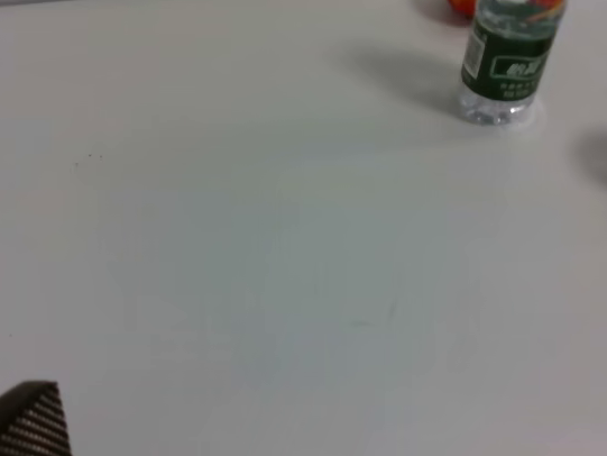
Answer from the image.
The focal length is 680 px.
<question>is the spot at pixel [521, 192] nearer to camera compared to the spot at pixel [368, 56]
[A] No
[B] Yes</question>
<answer>B</answer>
<question>The spot at pixel [441, 137] is how far from the camera?
[A] 779 mm
[B] 1344 mm
[C] 262 mm
[D] 452 mm</question>
<answer>D</answer>
<question>Less than 600 mm between the lens and the spot at pixel [191, 348]?
[A] No
[B] Yes</question>
<answer>B</answer>
